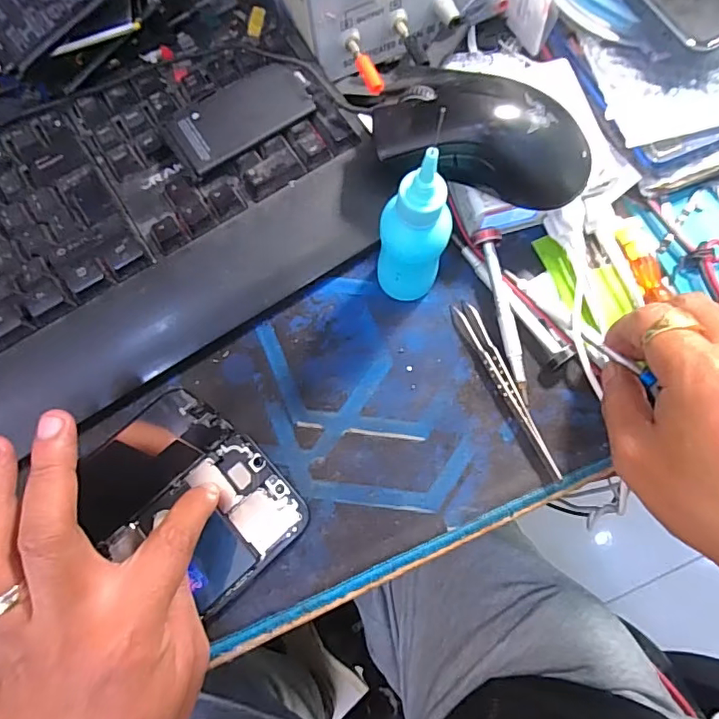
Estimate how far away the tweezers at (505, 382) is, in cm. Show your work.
Edge pixels: (461, 301), (558, 480)
Actual span parallel to the image plane ≈ 11.8 cm
Span in the image = √((558 - 461)² + (480 - 301)²) = 204 px
Focal length ≈ 510 px
Depth = focal length × actual span / span in the image = 510 × 11.8 / 204 = 29.5 cm
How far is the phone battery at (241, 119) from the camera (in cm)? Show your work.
Edge pixels: (181, 152), (304, 83)
Actual span parallel to the image plane ≈ 8.6 cm
Span in the image = √((304 - 181)² + (152 - 83)²) = 141 px
Depth = focal length × actual span / span in the image = 510 × 8.6 / 141 = 31.1 cm
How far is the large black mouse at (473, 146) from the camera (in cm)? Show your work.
Edge pixels: (372, 111), (591, 171)
Actual span parallel to the image plane ≈ 12.4 cm
Span in the image = √((591 - 372)² + (171 - 111)²) = 227 px
Depth = focal length × actual span / span in the image = 510 × 12.4 / 227 = 27.9 cm
